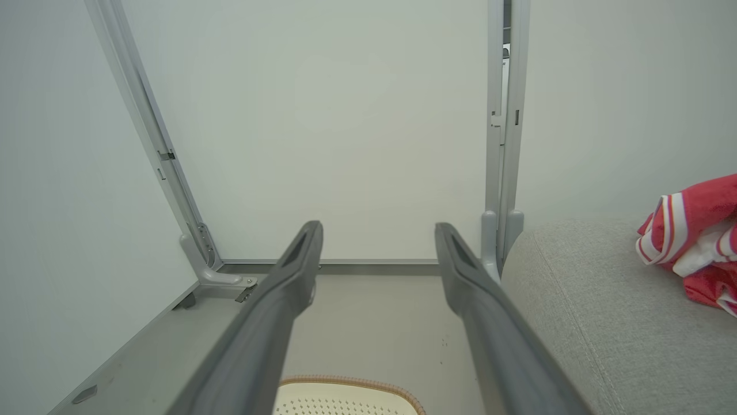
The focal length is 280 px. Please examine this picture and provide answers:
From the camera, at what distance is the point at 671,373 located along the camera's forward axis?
0.225m

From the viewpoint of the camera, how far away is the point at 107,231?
69.1 cm

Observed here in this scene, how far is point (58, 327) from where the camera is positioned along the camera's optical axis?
585 mm

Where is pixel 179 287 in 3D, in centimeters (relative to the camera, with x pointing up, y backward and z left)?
(-25.6, -88.4, 59.4)

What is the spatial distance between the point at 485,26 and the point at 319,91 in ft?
1.377

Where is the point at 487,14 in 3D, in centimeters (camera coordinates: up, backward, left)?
(42.3, -61.0, -26.6)

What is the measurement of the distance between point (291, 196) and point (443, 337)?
0.591m

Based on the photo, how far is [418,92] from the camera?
2.296 ft

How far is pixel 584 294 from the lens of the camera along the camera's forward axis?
0.333 metres

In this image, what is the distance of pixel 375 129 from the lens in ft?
2.487

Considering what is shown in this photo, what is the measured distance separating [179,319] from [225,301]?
0.483 ft

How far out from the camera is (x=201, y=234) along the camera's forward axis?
1.012m

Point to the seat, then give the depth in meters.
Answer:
(604, 305), 0.308 meters

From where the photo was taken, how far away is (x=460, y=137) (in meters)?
0.723

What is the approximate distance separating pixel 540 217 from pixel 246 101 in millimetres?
874

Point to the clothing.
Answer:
(690, 236)

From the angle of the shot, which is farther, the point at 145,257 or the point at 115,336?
the point at 145,257

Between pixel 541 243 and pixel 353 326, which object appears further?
pixel 353 326

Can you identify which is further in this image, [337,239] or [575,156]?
[337,239]

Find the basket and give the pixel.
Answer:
(346,382)
